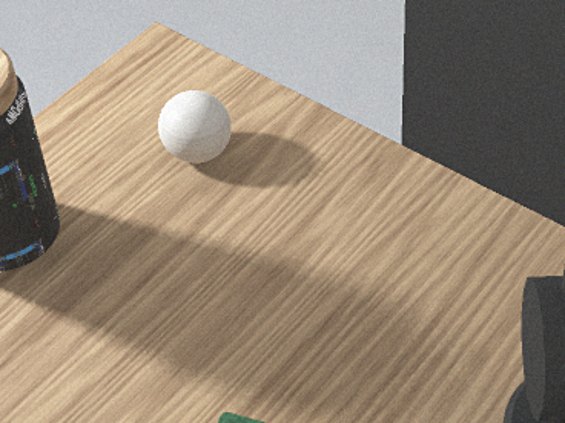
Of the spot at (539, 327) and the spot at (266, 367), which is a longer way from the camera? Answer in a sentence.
Of the spot at (539, 327) and the spot at (266, 367), the camera is farther from the spot at (266, 367).

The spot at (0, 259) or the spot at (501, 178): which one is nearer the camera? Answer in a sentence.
The spot at (0, 259) and the spot at (501, 178) differ in depth, and the closer of them is the spot at (0, 259).

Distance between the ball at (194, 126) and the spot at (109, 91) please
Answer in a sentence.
Measured point to point, the ball at (194, 126) and the spot at (109, 91) are 10 centimetres apart.

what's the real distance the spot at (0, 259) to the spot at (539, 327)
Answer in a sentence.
Measured in 3D, the distance from the spot at (0, 259) to the spot at (539, 327) is 33 centimetres.

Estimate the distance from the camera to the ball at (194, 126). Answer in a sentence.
The estimated depth of the ball at (194, 126) from the camera is 80 centimetres.

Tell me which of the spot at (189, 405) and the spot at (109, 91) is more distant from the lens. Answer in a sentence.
Of the spot at (189, 405) and the spot at (109, 91), the one sitting further away is the spot at (109, 91).

